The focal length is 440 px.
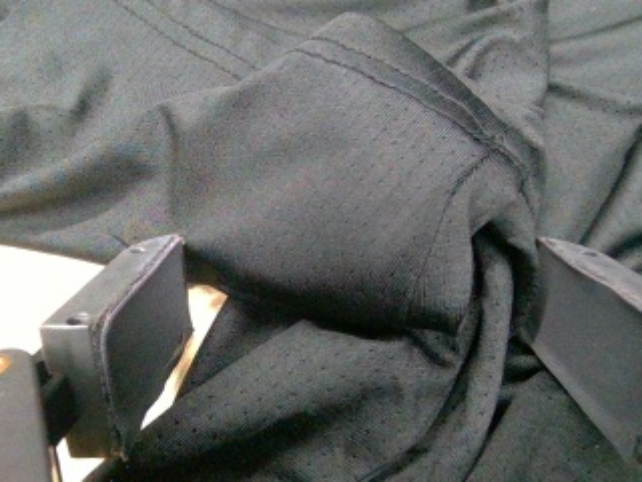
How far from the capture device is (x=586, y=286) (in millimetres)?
80

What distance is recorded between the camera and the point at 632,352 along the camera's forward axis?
2.76 inches

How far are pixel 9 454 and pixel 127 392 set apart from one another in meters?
0.024

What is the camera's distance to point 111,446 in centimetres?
6.9

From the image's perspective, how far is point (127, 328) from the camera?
7.1cm

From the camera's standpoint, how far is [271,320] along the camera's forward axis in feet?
0.350

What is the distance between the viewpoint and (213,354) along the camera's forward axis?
10.2 centimetres

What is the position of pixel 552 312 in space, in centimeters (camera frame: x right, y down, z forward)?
(4.8, 1.5, 8.9)

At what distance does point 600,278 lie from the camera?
78 millimetres

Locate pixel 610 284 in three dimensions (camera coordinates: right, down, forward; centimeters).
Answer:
(5.1, 0.8, 7.6)

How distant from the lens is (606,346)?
2.97 inches

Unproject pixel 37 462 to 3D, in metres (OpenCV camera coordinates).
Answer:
(-0.031, 0.024, 0.046)

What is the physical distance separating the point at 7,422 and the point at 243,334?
2.24 inches

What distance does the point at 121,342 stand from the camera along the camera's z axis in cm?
7.0
